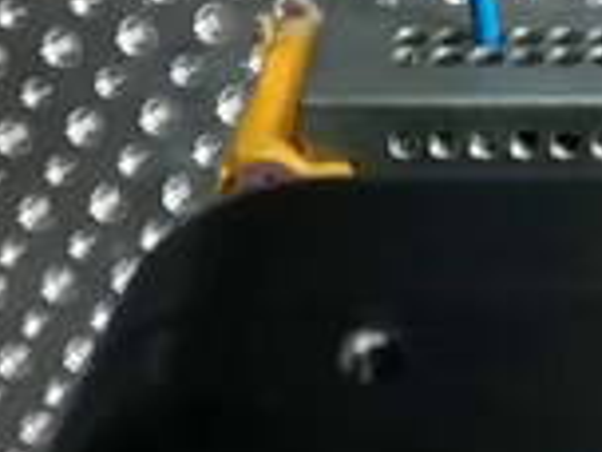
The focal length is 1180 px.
Distance (point (x=140, y=327), the grey connector @ (x=524, y=77)): 4.7 centimetres.
the grey connector @ (x=524, y=77) z-depth: 11.1 centimetres.
closer to viewer point (x=592, y=73) vs point (x=203, y=414): Point (x=203, y=414).
